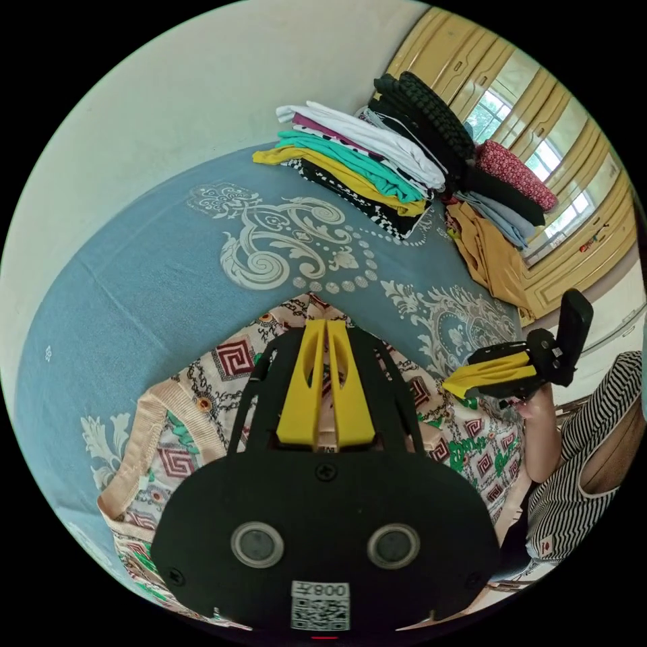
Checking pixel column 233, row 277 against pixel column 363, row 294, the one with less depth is pixel column 233, row 277.
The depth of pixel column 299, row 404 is 0.07 m.
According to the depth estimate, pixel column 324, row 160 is 0.33 m from the camera.
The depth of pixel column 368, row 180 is 0.34 m.
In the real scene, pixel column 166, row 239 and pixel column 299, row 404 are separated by 0.34 m, point to point.
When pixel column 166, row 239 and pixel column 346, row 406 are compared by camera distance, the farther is pixel column 166, row 239.
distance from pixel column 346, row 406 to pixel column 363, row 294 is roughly 0.25 m
